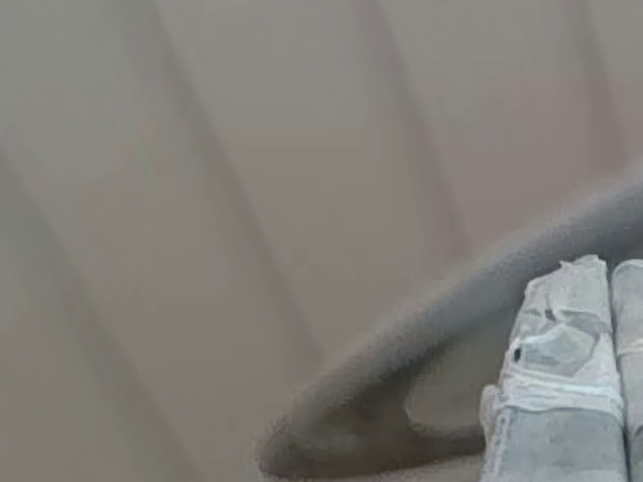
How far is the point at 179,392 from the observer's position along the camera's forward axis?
454 millimetres

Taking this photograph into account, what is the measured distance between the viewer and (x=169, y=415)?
0.458 metres

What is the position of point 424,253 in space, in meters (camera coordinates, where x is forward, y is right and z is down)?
(0.439, 0.044, 0.005)

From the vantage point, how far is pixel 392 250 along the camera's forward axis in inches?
17.18

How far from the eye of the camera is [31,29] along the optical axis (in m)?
0.394

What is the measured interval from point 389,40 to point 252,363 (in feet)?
0.482

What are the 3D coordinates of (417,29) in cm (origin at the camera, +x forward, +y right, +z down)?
(40.2, 3.7, -7.9)

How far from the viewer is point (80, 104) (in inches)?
15.95

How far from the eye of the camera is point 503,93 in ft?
1.358

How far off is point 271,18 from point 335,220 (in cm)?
8.2

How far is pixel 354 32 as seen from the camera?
1.316 ft

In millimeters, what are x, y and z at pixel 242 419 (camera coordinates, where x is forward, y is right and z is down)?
(461, -33, 78)

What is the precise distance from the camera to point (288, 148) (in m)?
0.417

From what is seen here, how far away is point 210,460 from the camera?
467mm
